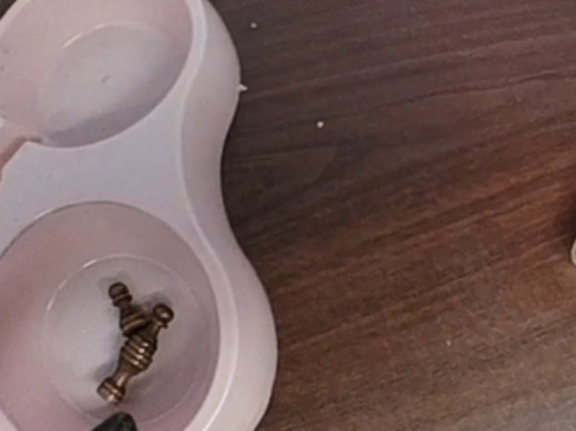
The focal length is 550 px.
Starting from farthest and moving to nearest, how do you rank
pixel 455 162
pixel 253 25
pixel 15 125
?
pixel 253 25
pixel 455 162
pixel 15 125

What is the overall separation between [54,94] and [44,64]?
22mm

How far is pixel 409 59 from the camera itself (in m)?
0.329

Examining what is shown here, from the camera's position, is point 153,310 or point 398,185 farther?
point 398,185

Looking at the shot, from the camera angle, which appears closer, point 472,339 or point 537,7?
point 472,339

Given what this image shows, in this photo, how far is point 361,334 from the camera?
27.9cm

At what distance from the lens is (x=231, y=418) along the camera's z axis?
23.2cm

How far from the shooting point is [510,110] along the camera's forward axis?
0.316 metres

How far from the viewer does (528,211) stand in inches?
11.65

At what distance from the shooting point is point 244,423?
0.245 meters

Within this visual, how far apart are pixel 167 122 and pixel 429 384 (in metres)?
0.188

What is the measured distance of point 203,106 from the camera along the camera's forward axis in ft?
0.918

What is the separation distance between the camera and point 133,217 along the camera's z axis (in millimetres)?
258

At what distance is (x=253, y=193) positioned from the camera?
1.000 feet

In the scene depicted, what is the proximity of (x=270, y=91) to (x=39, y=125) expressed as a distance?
0.143 m

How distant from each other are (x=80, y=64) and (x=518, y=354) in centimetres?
31.2

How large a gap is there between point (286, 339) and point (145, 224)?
0.303 ft

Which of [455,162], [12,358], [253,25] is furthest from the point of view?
[253,25]

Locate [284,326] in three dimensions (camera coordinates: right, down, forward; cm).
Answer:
(-0.2, 5.8, 28.2)

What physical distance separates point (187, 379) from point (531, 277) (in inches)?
7.65

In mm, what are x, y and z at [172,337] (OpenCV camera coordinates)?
(-60, 63, 276)

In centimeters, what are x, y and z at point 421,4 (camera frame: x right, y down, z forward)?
(8.8, -14.3, 34.2)
